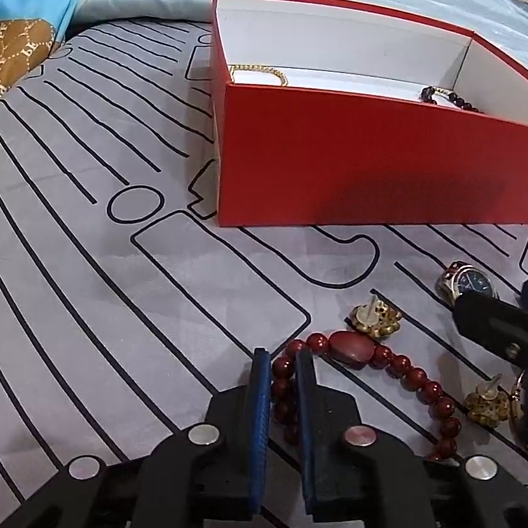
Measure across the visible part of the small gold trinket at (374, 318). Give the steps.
True size ≈ 1.7 cm
Opposite edges: (358, 307), (394, 332)
Size in the image = √((394 - 358)² + (332 - 307)²) = 44 px
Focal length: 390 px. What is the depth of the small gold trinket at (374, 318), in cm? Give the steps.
Depth = focal length · true size / size in the image = 390 · 1.7 / 44 = 15.1 cm
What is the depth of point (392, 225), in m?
0.182
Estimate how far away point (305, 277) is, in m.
0.156
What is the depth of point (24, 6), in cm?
27.2
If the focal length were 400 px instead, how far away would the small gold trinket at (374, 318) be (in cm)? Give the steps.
Depth = focal length · true size / size in the image = 400 · 1.7 / 44 = 15.5 cm
